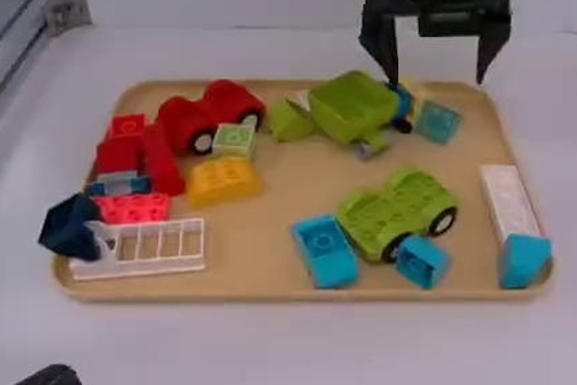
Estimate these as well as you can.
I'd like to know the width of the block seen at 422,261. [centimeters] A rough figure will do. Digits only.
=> 4
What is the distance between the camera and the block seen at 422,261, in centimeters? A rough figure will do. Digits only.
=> 39
